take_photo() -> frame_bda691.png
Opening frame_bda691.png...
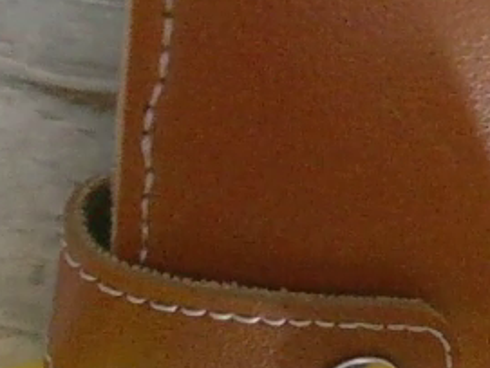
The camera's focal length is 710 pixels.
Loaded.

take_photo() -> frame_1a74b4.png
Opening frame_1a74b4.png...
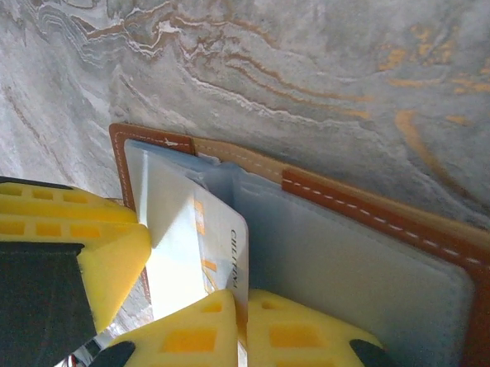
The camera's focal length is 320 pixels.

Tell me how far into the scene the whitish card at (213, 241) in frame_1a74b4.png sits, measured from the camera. Approximately 9.5 cm.
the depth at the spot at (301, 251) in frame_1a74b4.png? The depth is 8.2 cm.
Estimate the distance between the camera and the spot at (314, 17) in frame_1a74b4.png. Looks like 7.1 cm.
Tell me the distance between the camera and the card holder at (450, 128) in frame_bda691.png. It's 6.8 cm away.
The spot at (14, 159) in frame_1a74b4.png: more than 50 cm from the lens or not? No.
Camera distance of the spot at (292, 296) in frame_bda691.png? The spot at (292, 296) in frame_bda691.png sits about 7.4 cm away.
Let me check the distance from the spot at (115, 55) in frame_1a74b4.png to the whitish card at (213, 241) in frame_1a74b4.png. Close to 8.9 cm.
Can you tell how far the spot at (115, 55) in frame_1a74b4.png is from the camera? About 13.0 cm from the camera.
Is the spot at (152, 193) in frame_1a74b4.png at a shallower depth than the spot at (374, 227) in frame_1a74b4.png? No.
